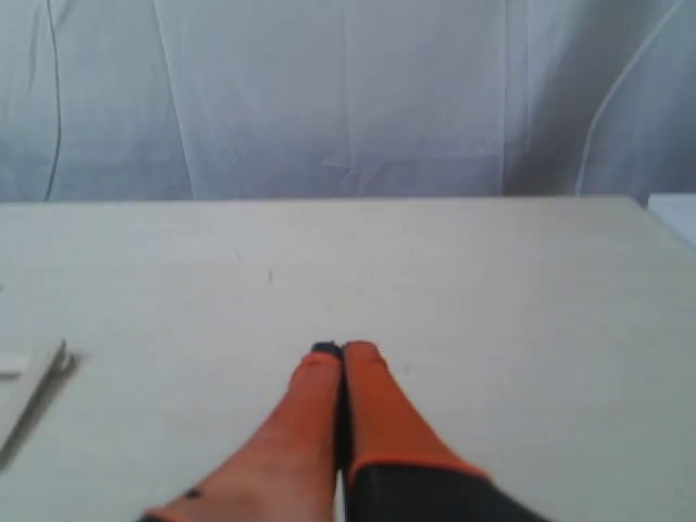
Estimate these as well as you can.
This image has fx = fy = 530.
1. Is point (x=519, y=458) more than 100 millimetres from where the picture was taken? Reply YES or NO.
YES.
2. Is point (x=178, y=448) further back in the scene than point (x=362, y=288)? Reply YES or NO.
NO.
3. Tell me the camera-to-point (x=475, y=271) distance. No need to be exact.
540 millimetres.
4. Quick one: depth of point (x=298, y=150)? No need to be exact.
788 millimetres.
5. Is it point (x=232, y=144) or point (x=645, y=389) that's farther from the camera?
Point (x=232, y=144).
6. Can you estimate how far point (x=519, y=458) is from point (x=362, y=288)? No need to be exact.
217 millimetres.
